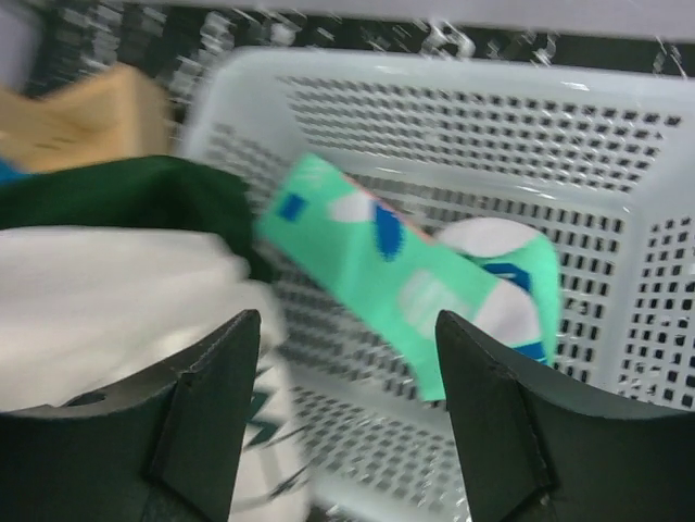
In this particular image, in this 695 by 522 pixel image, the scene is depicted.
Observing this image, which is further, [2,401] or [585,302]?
[585,302]

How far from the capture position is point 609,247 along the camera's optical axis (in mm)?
301

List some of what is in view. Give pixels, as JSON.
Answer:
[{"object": "light grey mesh basket", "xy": [608, 140]}]

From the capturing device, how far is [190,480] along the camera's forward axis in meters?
0.09

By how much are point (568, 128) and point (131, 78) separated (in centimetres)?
38.4

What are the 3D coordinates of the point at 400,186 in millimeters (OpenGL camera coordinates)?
(40, 66, -355)

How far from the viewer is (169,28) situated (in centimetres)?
44.7

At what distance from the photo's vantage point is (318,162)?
36.3 cm

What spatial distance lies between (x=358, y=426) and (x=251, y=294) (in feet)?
0.50

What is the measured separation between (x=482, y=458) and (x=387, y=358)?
0.781 ft

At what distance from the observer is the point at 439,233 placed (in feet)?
1.10

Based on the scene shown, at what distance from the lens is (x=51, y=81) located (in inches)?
19.12

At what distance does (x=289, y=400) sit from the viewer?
23.4 cm

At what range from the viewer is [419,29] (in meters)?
0.37

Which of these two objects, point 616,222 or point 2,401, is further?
point 616,222

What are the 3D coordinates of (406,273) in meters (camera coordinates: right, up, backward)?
(0.043, -0.006, -0.331)

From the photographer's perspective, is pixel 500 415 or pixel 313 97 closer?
pixel 500 415

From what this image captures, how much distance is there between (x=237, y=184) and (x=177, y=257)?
10.7 cm
